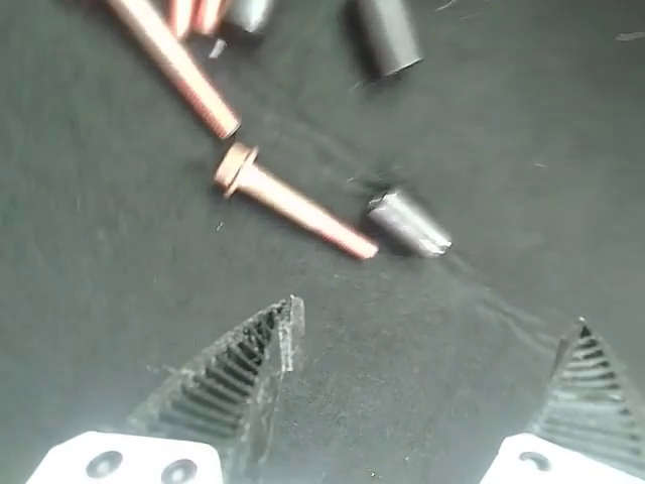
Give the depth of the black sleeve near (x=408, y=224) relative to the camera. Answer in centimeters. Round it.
20 centimeters.
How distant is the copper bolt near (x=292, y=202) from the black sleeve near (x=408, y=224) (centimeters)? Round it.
5 centimeters.
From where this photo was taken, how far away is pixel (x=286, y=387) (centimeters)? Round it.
21 centimeters.
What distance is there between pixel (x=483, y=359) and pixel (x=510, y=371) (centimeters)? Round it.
2 centimeters.
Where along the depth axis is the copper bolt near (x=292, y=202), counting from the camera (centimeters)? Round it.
19 centimeters.
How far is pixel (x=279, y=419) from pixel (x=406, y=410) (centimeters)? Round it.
6 centimeters.
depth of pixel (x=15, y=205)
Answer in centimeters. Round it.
18 centimeters.
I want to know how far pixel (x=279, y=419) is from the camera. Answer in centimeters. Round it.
22 centimeters.
